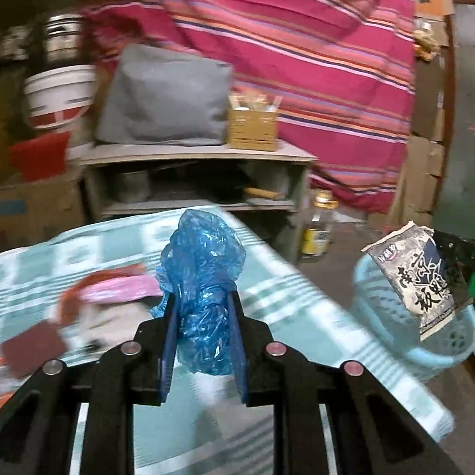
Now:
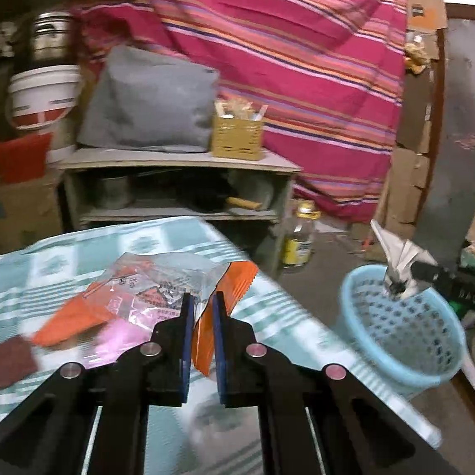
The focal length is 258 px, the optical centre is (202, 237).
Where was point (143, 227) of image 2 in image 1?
[163, 217]
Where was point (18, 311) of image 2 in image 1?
[46, 297]
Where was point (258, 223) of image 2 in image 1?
[277, 212]
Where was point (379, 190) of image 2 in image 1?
[395, 179]
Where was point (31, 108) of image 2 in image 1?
[47, 108]
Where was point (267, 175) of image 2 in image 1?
[283, 165]
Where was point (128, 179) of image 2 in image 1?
[147, 173]
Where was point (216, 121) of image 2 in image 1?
[232, 114]
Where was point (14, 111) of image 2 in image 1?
[31, 111]
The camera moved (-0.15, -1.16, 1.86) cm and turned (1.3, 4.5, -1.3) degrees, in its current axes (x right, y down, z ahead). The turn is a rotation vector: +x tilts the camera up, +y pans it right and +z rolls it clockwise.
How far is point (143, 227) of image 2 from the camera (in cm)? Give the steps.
Same point in image 1: (163, 217)
Lens distortion: small
Without the rotation = (163, 217) rotated by (-1.3, -4.5, 1.3) degrees = (142, 222)
Disparity in y = 222 - 227 = -5 px, too small to triangulate
Depth by eye: about 47.1 cm
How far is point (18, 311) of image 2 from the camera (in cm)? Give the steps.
Same point in image 1: (46, 297)
Lens distortion: too large to triangulate
Depth by eye: about 26.9 cm
